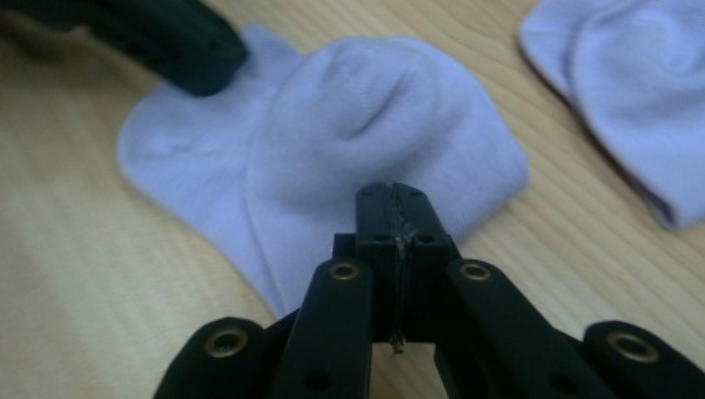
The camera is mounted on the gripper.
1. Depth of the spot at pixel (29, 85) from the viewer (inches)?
The camera is 5.1 in from the spot at pixel (29, 85).
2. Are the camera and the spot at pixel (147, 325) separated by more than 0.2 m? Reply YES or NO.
NO.
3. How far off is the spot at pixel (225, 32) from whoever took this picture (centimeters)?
That's 11.2 cm.
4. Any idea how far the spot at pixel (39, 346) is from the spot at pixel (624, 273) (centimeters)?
It's about 17.3 cm.
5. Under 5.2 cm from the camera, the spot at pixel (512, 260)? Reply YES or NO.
NO.
